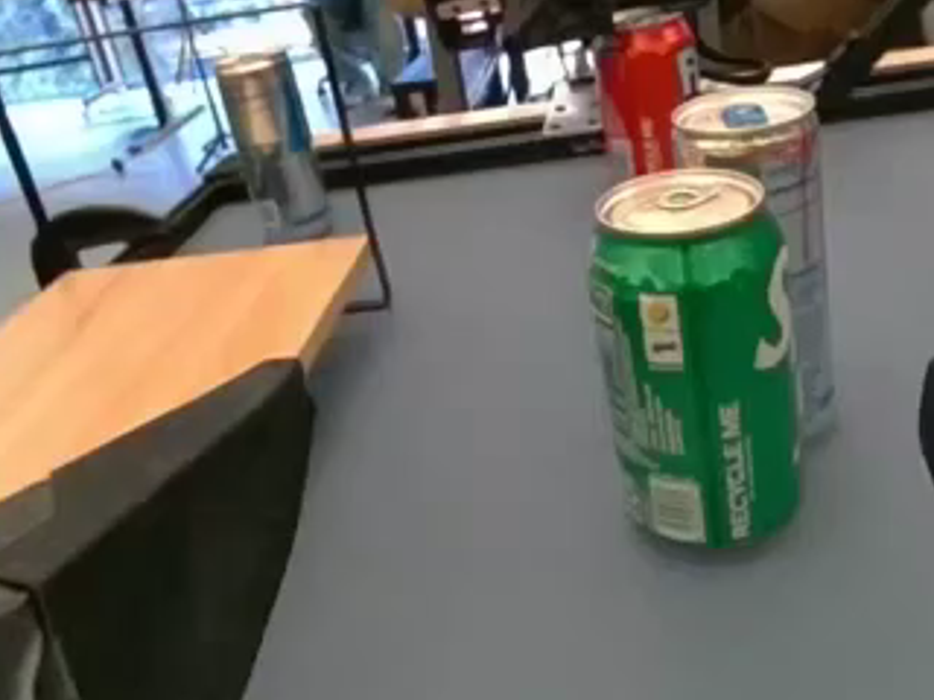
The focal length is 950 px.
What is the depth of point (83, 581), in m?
0.063
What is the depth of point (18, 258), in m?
3.340
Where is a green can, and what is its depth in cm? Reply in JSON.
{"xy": [690, 307], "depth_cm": 28.9}
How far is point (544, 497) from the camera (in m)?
0.376
